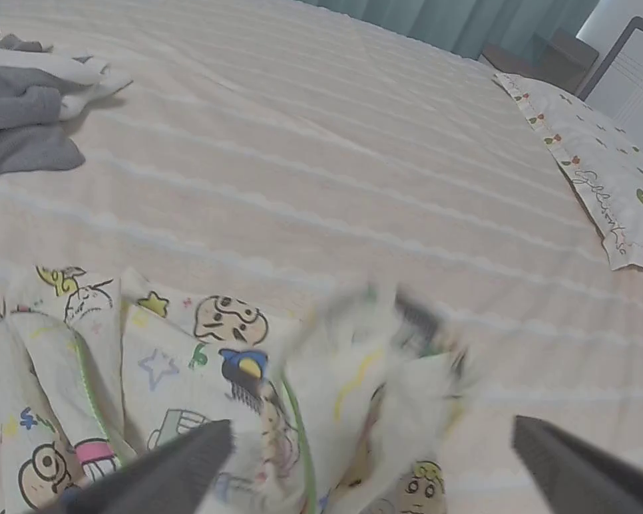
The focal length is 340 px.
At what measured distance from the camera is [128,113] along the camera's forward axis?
392 millimetres

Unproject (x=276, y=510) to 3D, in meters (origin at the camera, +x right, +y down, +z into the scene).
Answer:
(-0.025, 0.124, 0.148)

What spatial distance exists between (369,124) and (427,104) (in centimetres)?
20.7

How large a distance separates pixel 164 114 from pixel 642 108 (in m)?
1.28

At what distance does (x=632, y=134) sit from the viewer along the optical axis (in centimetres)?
78.5

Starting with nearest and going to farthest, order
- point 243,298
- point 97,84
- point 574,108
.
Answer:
point 243,298 → point 97,84 → point 574,108

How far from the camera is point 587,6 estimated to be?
1.02m

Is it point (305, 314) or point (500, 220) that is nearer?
point (305, 314)

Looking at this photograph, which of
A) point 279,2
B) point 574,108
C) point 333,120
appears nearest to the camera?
point 333,120

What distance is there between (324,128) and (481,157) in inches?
11.08

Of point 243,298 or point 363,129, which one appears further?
point 363,129

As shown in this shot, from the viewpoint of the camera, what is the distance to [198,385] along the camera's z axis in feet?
0.63

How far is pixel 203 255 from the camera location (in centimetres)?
29.1

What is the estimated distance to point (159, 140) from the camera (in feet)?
1.22

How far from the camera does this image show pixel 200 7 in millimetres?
714

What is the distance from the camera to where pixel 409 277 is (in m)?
0.33

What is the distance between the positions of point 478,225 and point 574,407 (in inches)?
9.68

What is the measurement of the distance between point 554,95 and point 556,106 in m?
0.07

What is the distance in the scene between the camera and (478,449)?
0.770 ft

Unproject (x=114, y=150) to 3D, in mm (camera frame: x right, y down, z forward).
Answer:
(-228, -114, 345)

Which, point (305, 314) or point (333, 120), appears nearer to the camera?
point (305, 314)

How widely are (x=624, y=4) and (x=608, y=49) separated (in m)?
0.23

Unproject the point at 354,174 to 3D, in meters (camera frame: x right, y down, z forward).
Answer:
(0.039, -0.101, 0.413)
